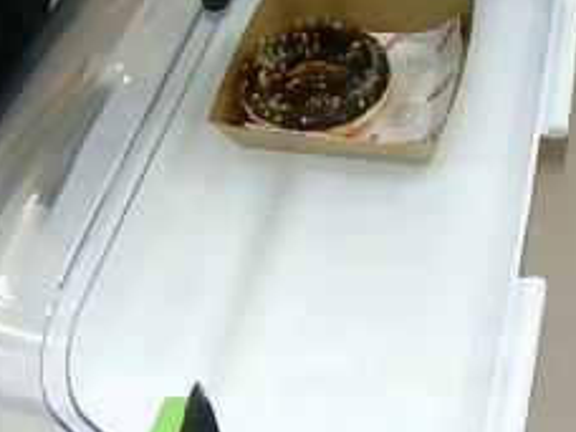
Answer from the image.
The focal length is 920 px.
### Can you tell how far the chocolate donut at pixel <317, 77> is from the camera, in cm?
56.0 cm.

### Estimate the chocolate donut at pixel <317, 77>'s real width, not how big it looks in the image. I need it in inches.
3.6 in.

